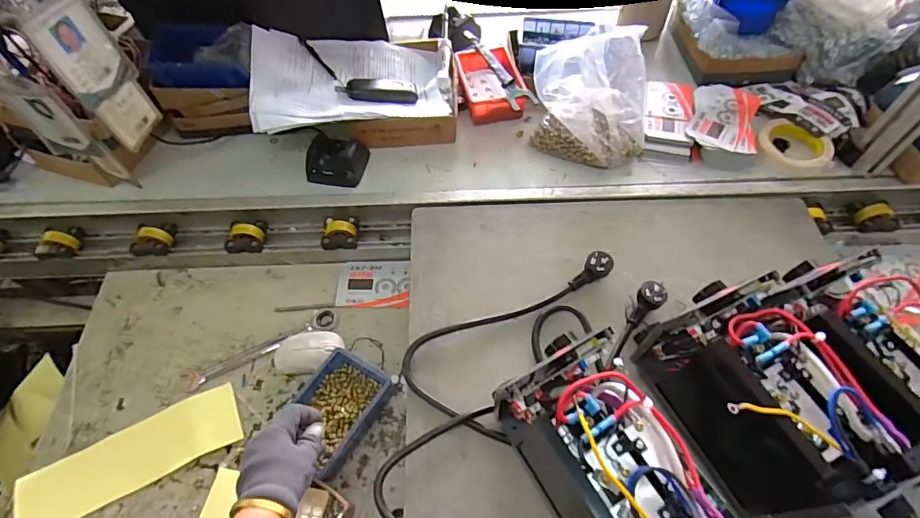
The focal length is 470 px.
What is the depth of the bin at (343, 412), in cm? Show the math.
Edge pixels: (389, 377), (317, 478)
Real size ≈ 16.0 cm
Size in the image = sqrt((389 - 317)^2 + (478 - 377)^2) = 124 px
Depth = focal length * real size / size in the image = 470 * 16.0 / 124 = 60.6 cm
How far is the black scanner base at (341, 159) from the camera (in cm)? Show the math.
Edge pixels: (306, 154), (365, 169)
Real size ≈ 9.7 cm
Size in the image = sqrt((365 - 306)^2 + (169 - 154)^2) = 61 px
Depth = focal length * real size / size in the image = 470 * 9.7 / 61 = 74.7 cm
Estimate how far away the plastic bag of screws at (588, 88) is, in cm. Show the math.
Edge pixels: (600, 24), (600, 167)
Real size ≈ 22.2 cm
Size in the image = 167 - 24 = 143 px
Depth = focal length * real size / size in the image = 470 * 22.2 / 143 = 73.0 cm
